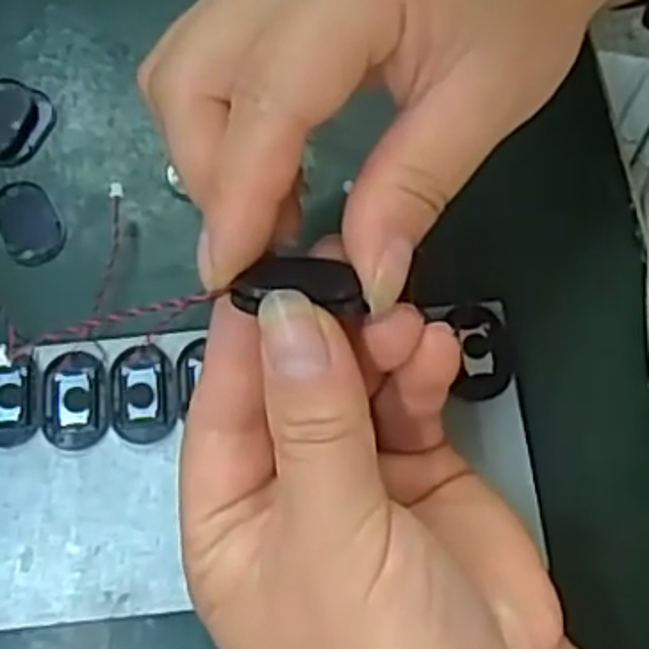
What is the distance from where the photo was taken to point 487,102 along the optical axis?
0.213 m

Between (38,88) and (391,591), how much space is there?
8.43 inches

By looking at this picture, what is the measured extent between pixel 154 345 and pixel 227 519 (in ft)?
0.282

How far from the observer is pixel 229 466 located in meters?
0.227

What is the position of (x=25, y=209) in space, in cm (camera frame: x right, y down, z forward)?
(-9.6, -3.7, 31.5)

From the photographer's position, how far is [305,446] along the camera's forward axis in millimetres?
207

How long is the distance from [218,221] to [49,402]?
0.373 ft

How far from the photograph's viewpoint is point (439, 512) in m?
0.243

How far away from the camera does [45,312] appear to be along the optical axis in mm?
303

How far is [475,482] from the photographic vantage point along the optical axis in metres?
0.253

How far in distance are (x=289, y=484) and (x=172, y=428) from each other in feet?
0.303

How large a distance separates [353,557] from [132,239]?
0.149m

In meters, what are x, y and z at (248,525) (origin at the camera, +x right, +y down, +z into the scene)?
(-0.017, 0.044, 0.223)

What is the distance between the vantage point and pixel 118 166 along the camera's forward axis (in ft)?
1.055

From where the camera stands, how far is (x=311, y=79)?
19.5cm

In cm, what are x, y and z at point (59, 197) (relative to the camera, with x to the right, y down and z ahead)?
(-8.6, -4.2, 31.8)

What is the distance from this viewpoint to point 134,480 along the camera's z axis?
0.945 ft
